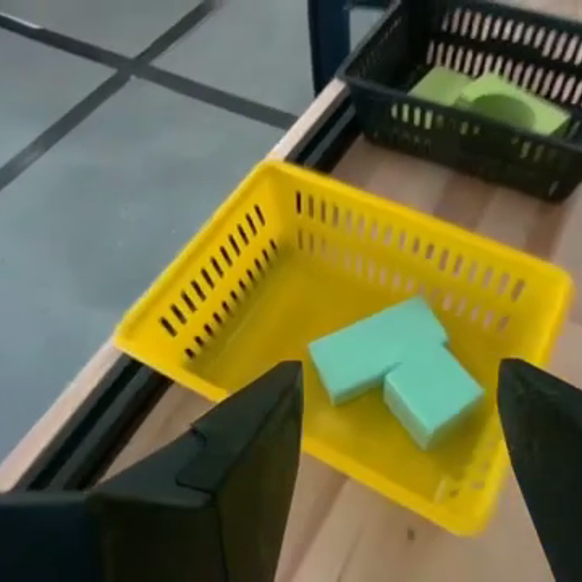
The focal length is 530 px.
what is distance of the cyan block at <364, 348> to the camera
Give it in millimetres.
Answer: roughly 239 millimetres
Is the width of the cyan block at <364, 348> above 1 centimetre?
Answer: yes
